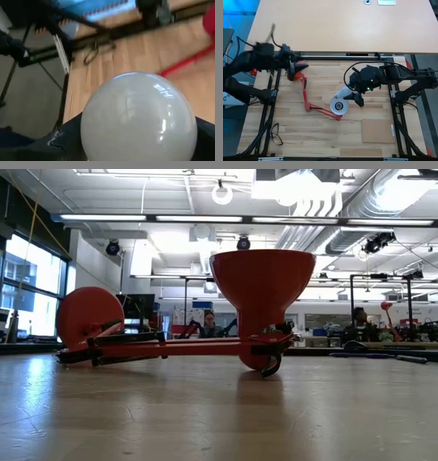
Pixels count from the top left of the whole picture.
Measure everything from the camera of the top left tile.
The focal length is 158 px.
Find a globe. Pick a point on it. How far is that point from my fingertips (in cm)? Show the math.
Where the fingertips would meet: pixel (134, 115), depth ≈ 10.9 cm
Globe: pixel (155, 97), depth ≈ 7.0 cm
Ahead = object depth − fingertip depth = 7.0 − 10.9 = -3.9 cm
Right of the fingertips ≈ 0.6 cm
Down from the fingertips ≈ -1.4 cm
Distance = √(ahead² + right² + down²) = √((-3.9)² + 0.6² + (-1.4)²) = 4.2 cm
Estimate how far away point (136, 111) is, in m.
0.068
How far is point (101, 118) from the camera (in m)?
0.070
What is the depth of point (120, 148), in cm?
6.7
